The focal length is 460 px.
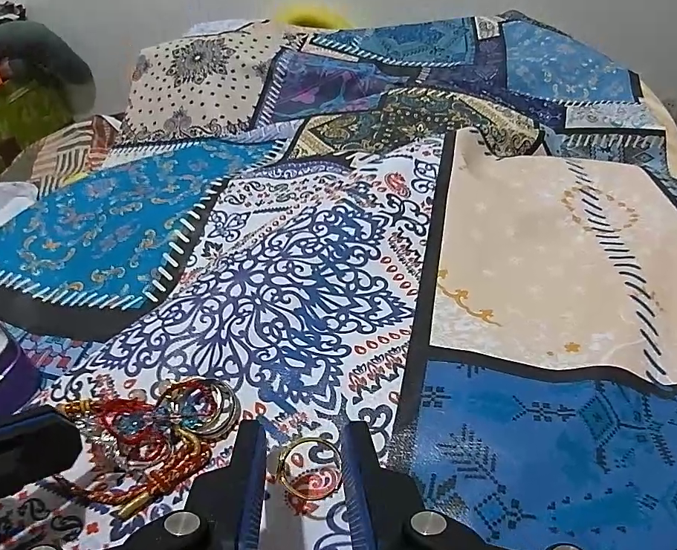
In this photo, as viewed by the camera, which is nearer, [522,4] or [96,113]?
[522,4]

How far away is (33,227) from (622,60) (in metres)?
1.620

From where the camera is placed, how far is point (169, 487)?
0.131 metres

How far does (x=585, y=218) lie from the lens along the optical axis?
252 millimetres

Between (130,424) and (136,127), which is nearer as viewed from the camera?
(130,424)

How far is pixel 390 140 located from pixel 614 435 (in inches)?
13.15

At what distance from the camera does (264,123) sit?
0.577 m

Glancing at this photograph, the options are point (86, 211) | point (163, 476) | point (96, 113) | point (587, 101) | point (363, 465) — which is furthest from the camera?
point (96, 113)

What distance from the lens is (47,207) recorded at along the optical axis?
1.129 ft

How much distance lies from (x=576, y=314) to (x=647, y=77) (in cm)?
155.4

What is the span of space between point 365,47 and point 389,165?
0.515 meters

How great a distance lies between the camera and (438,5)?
4.004ft

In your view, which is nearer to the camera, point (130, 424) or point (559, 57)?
point (130, 424)

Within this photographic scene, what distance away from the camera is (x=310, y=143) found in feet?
1.405

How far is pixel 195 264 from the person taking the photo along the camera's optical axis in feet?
0.932

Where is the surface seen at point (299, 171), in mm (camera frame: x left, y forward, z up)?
(27, 325, 75)

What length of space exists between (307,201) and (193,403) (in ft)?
0.438

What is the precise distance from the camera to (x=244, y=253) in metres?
0.209

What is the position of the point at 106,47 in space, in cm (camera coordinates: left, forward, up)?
(84.0, 142.4, 88.6)

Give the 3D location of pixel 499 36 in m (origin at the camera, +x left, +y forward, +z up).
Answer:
(-0.265, 0.644, 0.390)

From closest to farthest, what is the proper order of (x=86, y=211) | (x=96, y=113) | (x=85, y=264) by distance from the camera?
(x=85, y=264) → (x=86, y=211) → (x=96, y=113)

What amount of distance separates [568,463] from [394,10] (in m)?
1.444

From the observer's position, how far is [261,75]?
601 millimetres
